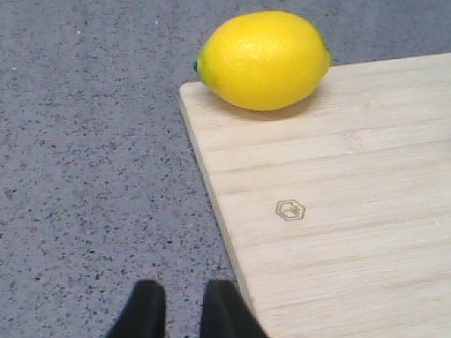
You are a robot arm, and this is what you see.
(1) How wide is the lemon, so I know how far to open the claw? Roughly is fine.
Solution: 7 cm
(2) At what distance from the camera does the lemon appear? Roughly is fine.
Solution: 36 cm
